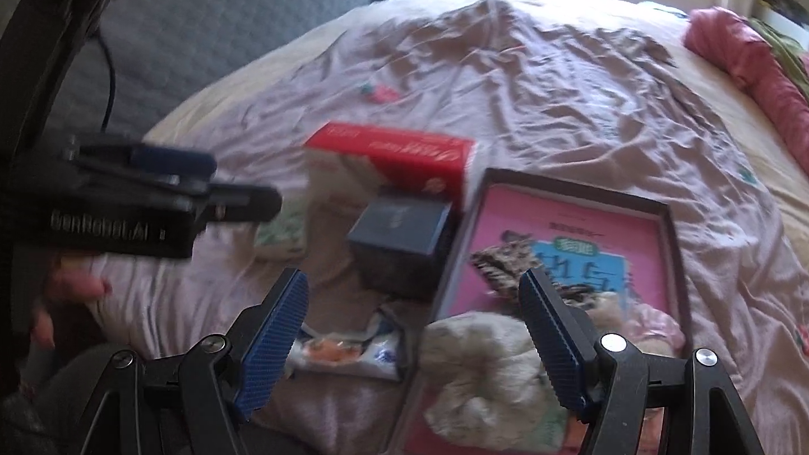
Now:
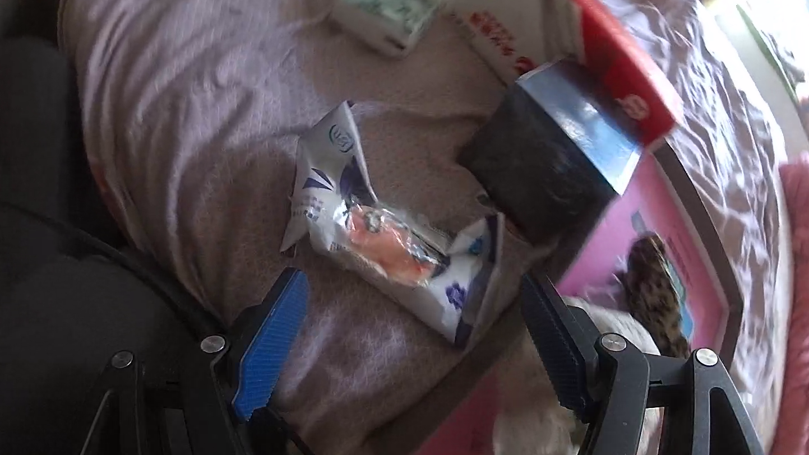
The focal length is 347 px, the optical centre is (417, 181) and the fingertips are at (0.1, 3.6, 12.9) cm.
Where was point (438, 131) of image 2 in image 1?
[345, 279]
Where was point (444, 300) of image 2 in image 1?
[376, 362]
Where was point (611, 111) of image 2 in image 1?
[424, 197]
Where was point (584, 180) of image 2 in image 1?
[408, 262]
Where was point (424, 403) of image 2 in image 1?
[399, 417]
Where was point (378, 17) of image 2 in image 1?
[277, 243]
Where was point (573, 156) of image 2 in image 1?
[395, 253]
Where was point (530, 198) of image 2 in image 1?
[403, 286]
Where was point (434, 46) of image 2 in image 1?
[319, 234]
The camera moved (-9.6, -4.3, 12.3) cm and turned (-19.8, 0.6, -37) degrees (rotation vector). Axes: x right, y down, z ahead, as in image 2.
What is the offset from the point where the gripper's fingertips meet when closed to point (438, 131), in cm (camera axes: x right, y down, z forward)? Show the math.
In image 1: (345, 279)
Lens distortion: too large to triangulate
Depth by eye ≈ 20.1 cm
Right of the camera = (x - centre x) * depth / focal length = (438 - 417) * 20.1 / 347 = 1.2 cm
Down from the camera = (y - centre y) * depth / focal length = (131 - 181) * 20.1 / 347 = -2.9 cm
From the fingertips = (right, down, depth) - fingertips = (1.2, -2.9, 20.1) - (0.1, 3.6, 12.9) = (1.1, -6.5, 7.2) cm
Is that point where the fingertips would close? no
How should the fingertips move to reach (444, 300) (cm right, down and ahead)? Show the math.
In image 1: (376, 362)
Lens distortion: too large to triangulate
Depth by eye ≈ 14.3 cm
Right of the camera ≈ 1.2 cm
Down from the camera ≈ 5.1 cm
From the fingertips = (right, down, depth) - fingertips = (1.2, 5.1, 14.3) - (0.1, 3.6, 12.9) = (1.1, 1.5, 1.4) cm
Is that point where the fingertips would close? maybe
